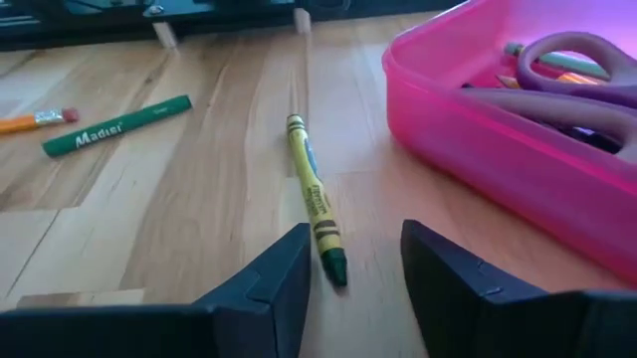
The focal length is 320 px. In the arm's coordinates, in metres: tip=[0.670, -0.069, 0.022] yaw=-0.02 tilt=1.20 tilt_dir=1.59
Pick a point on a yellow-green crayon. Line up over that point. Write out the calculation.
Yellow-green crayon: at (311, 194)
Spot straight below the gripper: (354, 243)
Error right in the image ≈ -0.014 m
Error up in the image ≈ 0.020 m
Image right, in the arm's axes = (cos(yaw), sin(yaw)) = (cos(-0.02), sin(-0.02)) = (1.000, -0.020)
Image up, in the arm's axes = (-sin(yaw), cos(yaw)) = (0.020, 1.000)
Move = error right × image right + error up × image up = -0.014 × (1.000, -0.020) + 0.020 × (0.020, 1.000) = (-0.014, 0.020) m
Target = tip + move = (0.670, -0.069) + (-0.014, 0.020) = (0.656, -0.049) m
Length of the move = √((-0.014)² + 0.020²) = 0.024 m
Lined up before moving (within 0.02 m)? 0.024 ≥ 0.02, so no
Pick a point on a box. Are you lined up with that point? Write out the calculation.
Box: at (497, 112)
Spot straight below the gripper: (354, 243)
Error right in the image ≈ 0.049 m
Error up in the image ≈ 0.023 m
Image right, in the arm's axes = (cos(yaw), sin(yaw)) = (cos(-0.02), sin(-0.02)) = (1.000, -0.020)
Image up, in the arm's axes = (-sin(yaw), cos(yaw)) = (0.020, 1.000)
Move = error right × image right + error up × image up = 0.049 × (1.000, -0.020) + 0.023 × (0.020, 1.000) = (0.049, 0.022) m
Target = tip + move = (0.670, -0.069) + (0.049, 0.022) = (0.719, -0.047) m
Length of the move = √(0.049² + 0.022²) = 0.054 m
Lined up (within 0.02 m)? 0.054 ≥ 0.02, so no
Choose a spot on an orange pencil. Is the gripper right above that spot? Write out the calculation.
Orange pencil: at (36, 121)
Spot straight below the gripper: (354, 243)
Error right in the image ≈ -0.172 m
Error up in the image ≈ 0.087 m
Image right, in the arm's axes = (cos(yaw), sin(yaw)) = (cos(-0.02), sin(-0.02)) = (1.000, -0.020)
Image up, in the arm's axes = (-sin(yaw), cos(yaw)) = (0.020, 1.000)
Move = error right × image right + error up × image up = -0.172 × (1.000, -0.020) + 0.087 × (0.020, 1.000) = (-0.170, 0.090) m
Target = tip + move = (0.670, -0.069) + (-0.170, 0.090) = (0.500, 0.021) m
Length of the move = √((-0.170)² + 0.090²) = 0.192 m
Lined up (within 0.02 m)? 0.192 ≥ 0.02, so no
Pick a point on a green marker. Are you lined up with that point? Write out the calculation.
Green marker: at (117, 126)
Spot straight below the gripper: (354, 243)
Error right in the image ≈ -0.118 m
Error up in the image ≈ 0.075 m
Image right, in the arm's axes = (cos(yaw), sin(yaw)) = (cos(-0.02), sin(-0.02)) = (1.000, -0.020)
Image up, in the arm's axes = (-sin(yaw), cos(yaw)) = (0.020, 1.000)
Move = error right × image right + error up × image up = -0.118 × (1.000, -0.020) + 0.075 × (0.020, 1.000) = (-0.116, 0.077) m
Target = tip + move = (0.670, -0.069) + (-0.116, 0.077) = (0.554, 0.008) m
Length of the move = √((-0.116)² + 0.077²) = 0.139 m
Lined up (within 0.02 m)? 0.139 ≥ 0.02, so no
